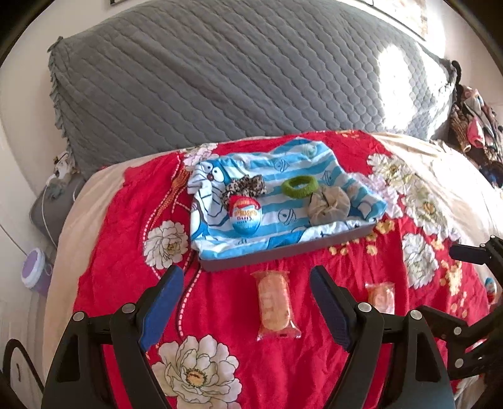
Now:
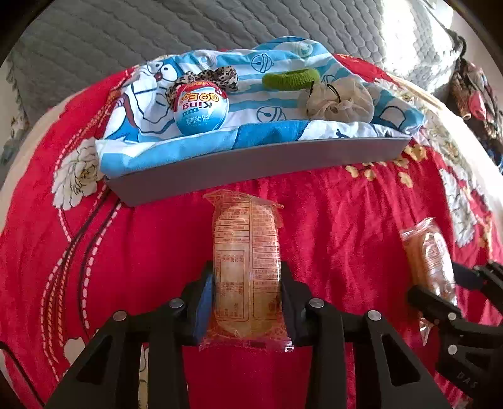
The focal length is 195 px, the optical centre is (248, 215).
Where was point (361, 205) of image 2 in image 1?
[335, 271]
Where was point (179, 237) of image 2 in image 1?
[238, 289]
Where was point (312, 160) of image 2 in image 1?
[307, 249]
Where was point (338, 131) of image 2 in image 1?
[321, 232]
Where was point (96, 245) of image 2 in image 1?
[188, 292]
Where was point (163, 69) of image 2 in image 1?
[214, 172]
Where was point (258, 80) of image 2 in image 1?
[278, 182]
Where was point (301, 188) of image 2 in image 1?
[300, 264]
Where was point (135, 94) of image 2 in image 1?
[202, 199]
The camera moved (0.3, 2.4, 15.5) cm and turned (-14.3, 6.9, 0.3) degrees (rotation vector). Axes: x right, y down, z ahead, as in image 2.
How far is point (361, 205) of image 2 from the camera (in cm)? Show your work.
In image 1: (335, 271)
Lens distortion: too large to triangulate
Estimated depth ≈ 15.0 cm
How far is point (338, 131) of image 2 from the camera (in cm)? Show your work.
In image 1: (321, 232)
Lens distortion: too large to triangulate
Estimated depth ≈ 13.9 cm
